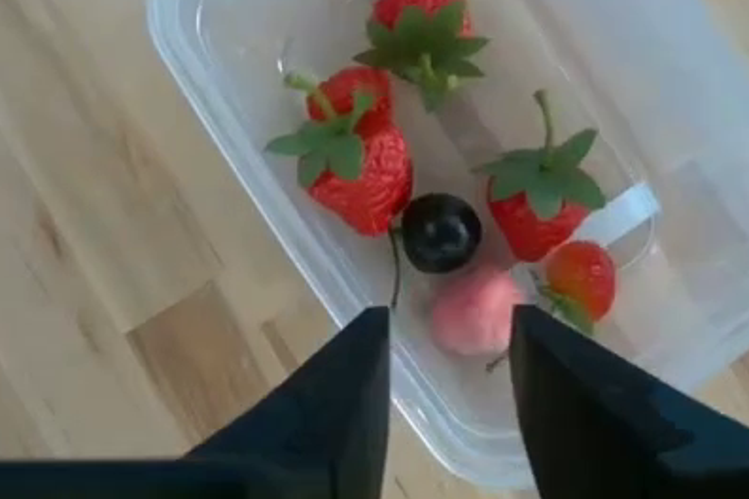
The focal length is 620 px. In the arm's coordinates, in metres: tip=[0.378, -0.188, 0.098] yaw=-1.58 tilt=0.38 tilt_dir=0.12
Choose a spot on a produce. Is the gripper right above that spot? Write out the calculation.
Produce: pixel (541, 210)
Spot straight below the gripper: (443, 289)
Gap right in the picture: about 0.028 m
Gap up in the picture: about 0.025 m
Picture right, in the arm's axes = (cos(yaw), sin(yaw)) = (cos(-1.58), sin(-1.58)) = (-0.009, -1.000)
Picture up, in the arm's axes = (-sin(yaw), cos(yaw)) = (1.000, -0.009)
Move = gap right * picture right + gap up * picture up = 0.028 * (-0.009, -1.000) + 0.025 * (1.000, -0.009) = (0.025, -0.028) m
Target = tip + move = (0.378, -0.188) + (0.025, -0.028) = (0.403, -0.216) m
Length of the move = sqrt(0.025^2 + (-0.028)^2) = 0.038 m
Lined up (within 0.02 m)? 0.038 >= 0.02, so no
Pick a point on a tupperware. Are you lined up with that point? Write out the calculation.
Tupperware: pixel (644, 93)
Spot straight below the gripper: (443, 289)
Gap right in the picture: about 0.069 m
Gap up in the picture: about 0.068 m
Picture right, in the arm's axes = (cos(yaw), sin(yaw)) = (cos(-1.58), sin(-1.58)) = (-0.009, -1.000)
Picture up, in the arm's axes = (-sin(yaw), cos(yaw)) = (1.000, -0.009)
Move = gap right * picture right + gap up * picture up = 0.069 * (-0.009, -1.000) + 0.068 * (1.000, -0.009) = (0.067, -0.070) m
Target = tip + move = (0.378, -0.188) + (0.067, -0.070) = (0.445, -0.258) m
Length of the move = sqrt(0.067^2 + (-0.070)^2) = 0.097 m
Lined up (within 0.02 m)? 0.097 >= 0.02, so no
